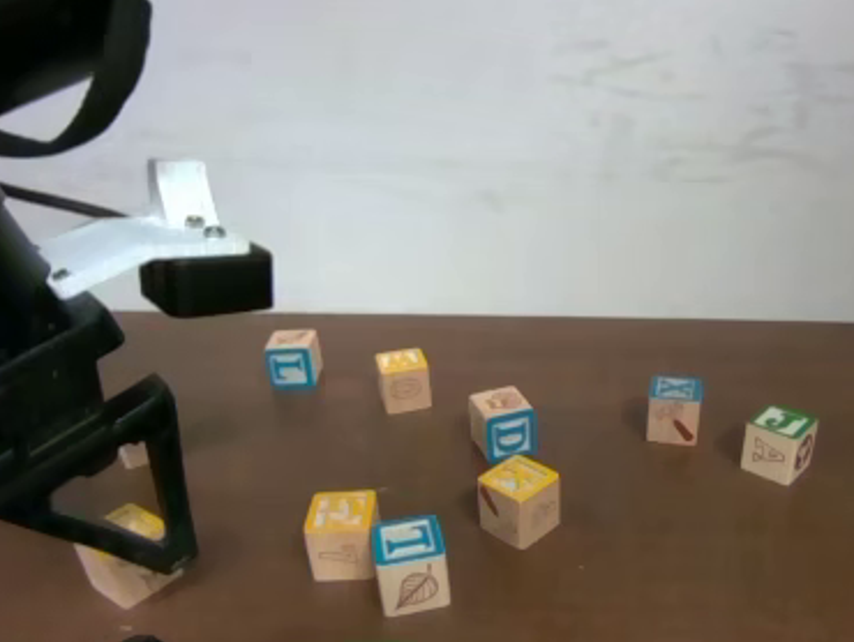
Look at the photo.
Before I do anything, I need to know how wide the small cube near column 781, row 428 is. 36 millimeters.
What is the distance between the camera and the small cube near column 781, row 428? 413 millimeters.
